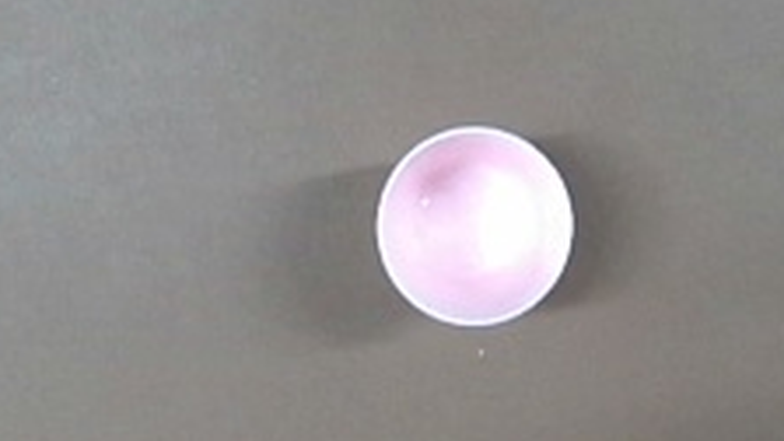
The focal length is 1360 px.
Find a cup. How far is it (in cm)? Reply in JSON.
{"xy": [474, 225], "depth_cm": 58.2}
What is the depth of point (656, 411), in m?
0.630
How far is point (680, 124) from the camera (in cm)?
60.8
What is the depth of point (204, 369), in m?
0.623
